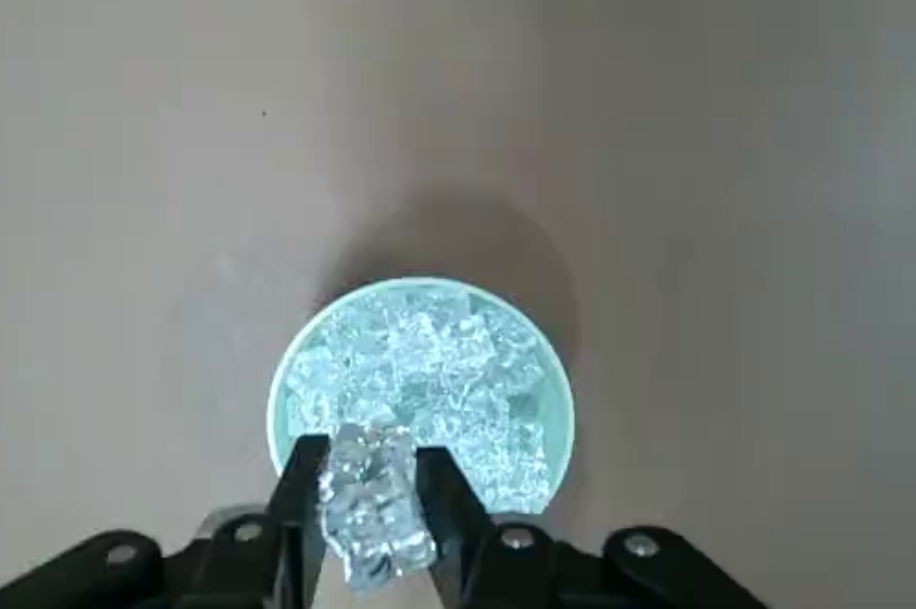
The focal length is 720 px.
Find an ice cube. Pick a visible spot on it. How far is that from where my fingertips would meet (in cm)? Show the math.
Where the fingertips would meet: pixel (382, 475), depth ≈ 15.6 cm
Ice cube: pixel (377, 534), depth ≈ 13.3 cm
Ahead = object depth − fingertip depth = 13.3 − 15.6 = -2.3 cm
Right of the fingertips ≈ 0.0 cm
Down from the fingertips ≈ 0.4 cm
Distance = √(ahead² + right² + down²) = √((-2.3)² + 0.0² + 0.4²) = 2.3 cm
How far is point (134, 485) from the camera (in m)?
0.372
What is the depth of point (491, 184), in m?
0.348
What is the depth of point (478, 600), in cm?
8.7
